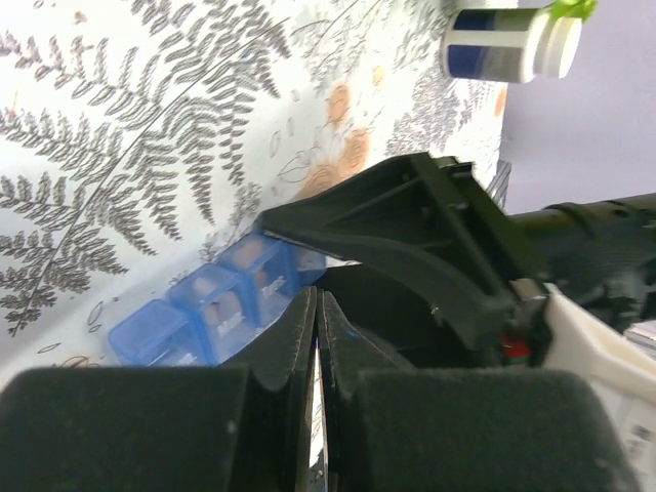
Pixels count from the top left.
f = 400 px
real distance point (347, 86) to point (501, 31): 14.1 centimeters
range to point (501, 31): 28.5 centimeters
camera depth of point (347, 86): 23.1 centimeters
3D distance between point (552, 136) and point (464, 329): 53.9 centimeters
